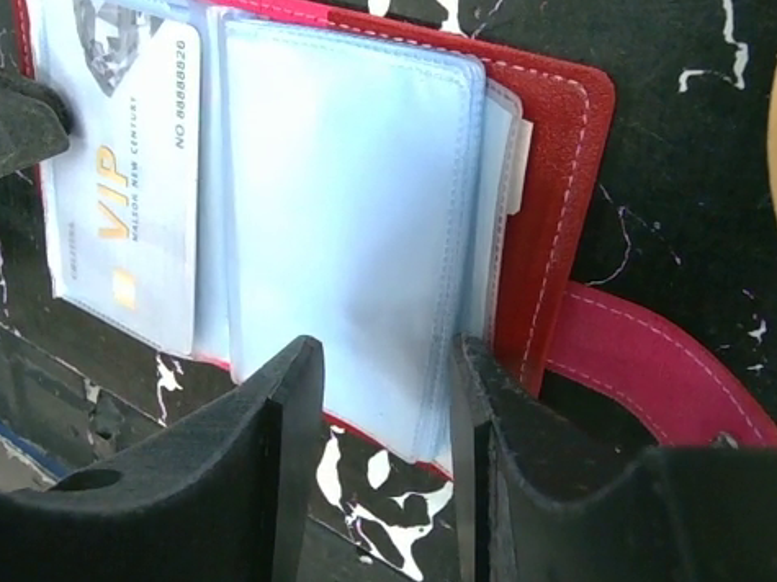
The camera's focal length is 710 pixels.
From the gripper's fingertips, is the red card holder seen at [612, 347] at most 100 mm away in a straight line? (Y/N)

Y

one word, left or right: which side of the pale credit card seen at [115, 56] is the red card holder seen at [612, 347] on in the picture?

Right

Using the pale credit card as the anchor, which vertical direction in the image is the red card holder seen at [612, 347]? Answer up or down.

Down

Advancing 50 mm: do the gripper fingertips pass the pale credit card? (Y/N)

N

